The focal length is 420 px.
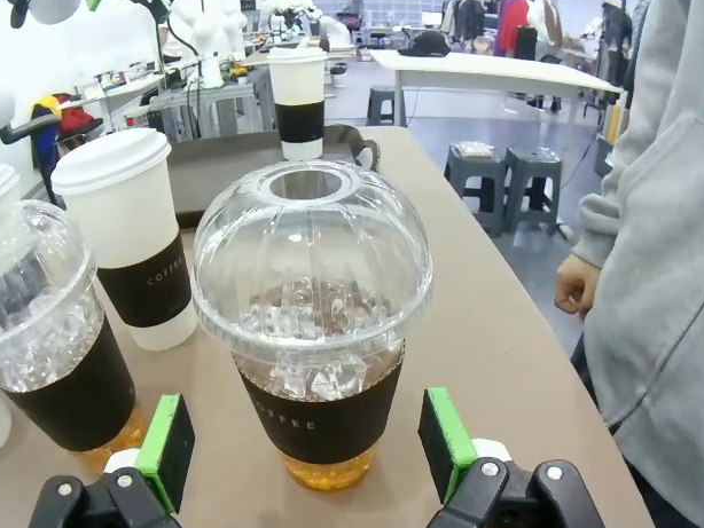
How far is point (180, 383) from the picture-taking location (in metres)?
0.29

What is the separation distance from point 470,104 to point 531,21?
4.805ft

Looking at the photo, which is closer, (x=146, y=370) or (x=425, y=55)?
(x=146, y=370)

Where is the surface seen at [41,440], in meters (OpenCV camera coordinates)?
(-0.236, 0.133, 0.232)

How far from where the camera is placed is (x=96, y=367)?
6.78 inches

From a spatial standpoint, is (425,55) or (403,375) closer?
(403,375)

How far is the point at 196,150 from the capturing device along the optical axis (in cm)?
69.1

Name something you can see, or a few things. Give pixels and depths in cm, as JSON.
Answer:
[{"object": "white cup", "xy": [125, 233], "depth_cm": 24.5}]

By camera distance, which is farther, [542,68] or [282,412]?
[542,68]

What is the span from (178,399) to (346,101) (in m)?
4.54

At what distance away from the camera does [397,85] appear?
1.70 m

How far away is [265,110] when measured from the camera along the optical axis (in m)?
2.40

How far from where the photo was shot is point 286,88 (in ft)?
1.83

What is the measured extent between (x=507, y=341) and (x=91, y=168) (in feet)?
1.06

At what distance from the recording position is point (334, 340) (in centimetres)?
12.5

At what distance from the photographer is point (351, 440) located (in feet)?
0.58

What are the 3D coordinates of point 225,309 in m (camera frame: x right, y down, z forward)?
(-0.041, 0.015, 0.130)

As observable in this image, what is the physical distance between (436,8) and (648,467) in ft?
23.83
